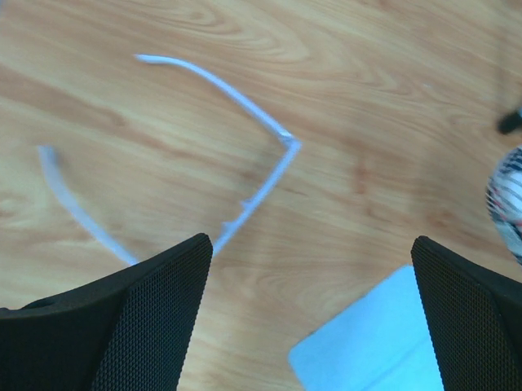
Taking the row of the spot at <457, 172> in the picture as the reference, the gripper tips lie below it.
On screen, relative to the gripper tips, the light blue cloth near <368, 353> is lower.
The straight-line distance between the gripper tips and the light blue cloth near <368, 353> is 20.3 cm.
